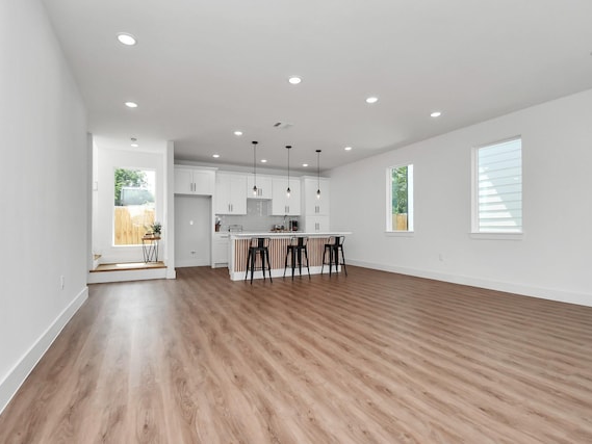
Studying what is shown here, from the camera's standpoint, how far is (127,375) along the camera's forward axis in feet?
7.28

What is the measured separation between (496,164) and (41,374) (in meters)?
6.36

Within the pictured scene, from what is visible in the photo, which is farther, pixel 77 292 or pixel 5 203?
pixel 77 292

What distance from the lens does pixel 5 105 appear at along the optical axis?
1904 millimetres

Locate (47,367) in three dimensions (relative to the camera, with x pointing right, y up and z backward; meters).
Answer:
(-1.88, -1.10, -2.37)

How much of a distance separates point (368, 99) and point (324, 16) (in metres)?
1.90

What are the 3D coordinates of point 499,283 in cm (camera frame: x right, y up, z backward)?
(333, -100, -509)

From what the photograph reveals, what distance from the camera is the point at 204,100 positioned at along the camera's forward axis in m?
4.42

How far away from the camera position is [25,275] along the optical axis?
2.24 metres

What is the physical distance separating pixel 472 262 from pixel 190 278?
17.8 feet

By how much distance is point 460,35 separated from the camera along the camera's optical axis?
9.55 feet

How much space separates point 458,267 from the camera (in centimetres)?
578

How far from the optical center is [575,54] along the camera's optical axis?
10.7ft

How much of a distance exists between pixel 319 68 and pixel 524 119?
11.4 ft

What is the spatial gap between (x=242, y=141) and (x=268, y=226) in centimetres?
344

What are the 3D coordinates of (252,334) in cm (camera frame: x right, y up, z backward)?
(-43, -110, -307)

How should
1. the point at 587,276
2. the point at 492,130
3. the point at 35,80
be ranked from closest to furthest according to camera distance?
the point at 35,80, the point at 587,276, the point at 492,130

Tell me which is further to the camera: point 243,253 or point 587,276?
point 243,253

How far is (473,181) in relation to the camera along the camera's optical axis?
557 centimetres

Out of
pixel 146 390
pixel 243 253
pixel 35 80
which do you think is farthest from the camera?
pixel 243 253

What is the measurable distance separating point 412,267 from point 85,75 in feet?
21.2

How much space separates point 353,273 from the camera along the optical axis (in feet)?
22.9
